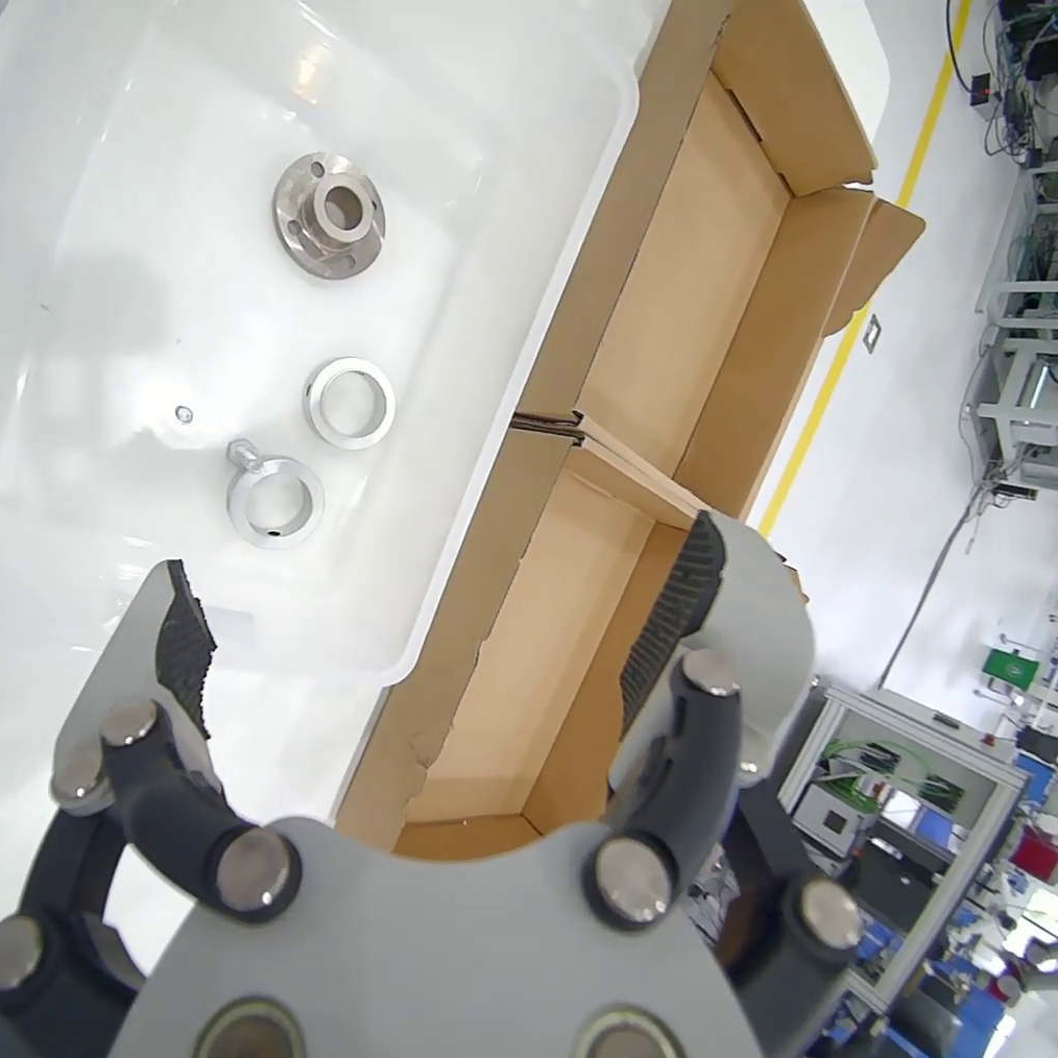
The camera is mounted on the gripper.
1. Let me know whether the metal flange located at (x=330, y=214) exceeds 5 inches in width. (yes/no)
No.
